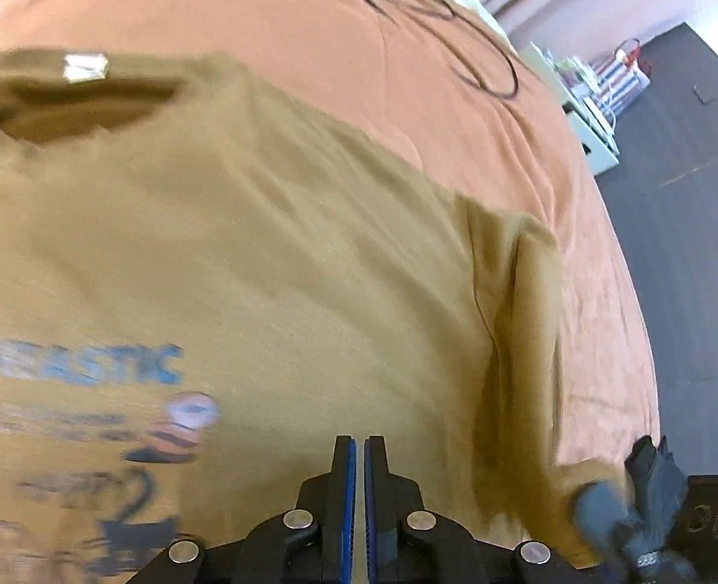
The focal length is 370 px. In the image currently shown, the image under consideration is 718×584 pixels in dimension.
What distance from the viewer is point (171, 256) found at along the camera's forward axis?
0.445 feet

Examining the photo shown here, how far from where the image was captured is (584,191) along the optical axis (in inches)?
14.30

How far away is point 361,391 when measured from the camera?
0.16m

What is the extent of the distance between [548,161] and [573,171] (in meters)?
0.05

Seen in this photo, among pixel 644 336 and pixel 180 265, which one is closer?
pixel 180 265

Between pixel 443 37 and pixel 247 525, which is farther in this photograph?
pixel 443 37

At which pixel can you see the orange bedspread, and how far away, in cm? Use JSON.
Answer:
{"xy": [416, 55], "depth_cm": 27.0}

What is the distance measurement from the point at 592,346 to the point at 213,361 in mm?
321

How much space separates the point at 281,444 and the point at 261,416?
0.046 feet

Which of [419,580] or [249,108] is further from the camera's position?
[249,108]

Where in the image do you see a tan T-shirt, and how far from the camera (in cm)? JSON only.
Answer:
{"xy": [213, 247], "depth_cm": 14.5}

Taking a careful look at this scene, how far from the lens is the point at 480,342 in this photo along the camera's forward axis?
0.679 feet

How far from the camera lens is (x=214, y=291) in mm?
138

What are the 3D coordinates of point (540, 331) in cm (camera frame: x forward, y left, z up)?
(18.8, -10.1, -1.9)

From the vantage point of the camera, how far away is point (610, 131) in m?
1.03

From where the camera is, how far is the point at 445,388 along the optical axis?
185 mm

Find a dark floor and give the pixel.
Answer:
(715, 205)

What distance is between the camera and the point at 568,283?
298 millimetres

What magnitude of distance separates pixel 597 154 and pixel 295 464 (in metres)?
1.39

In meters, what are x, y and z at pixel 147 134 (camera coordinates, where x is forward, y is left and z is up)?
(0.149, 0.102, 0.082)
